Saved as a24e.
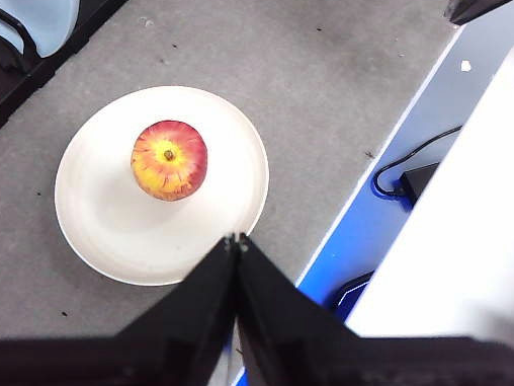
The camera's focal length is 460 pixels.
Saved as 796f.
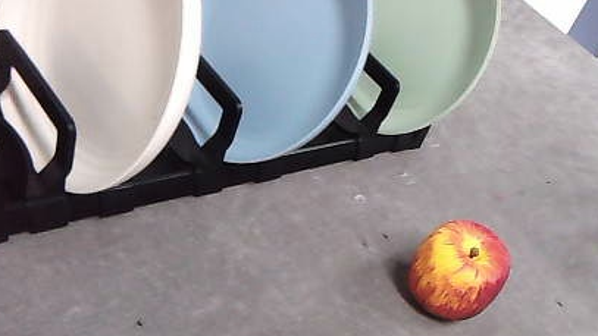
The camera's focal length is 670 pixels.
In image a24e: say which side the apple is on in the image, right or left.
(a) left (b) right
(a) left
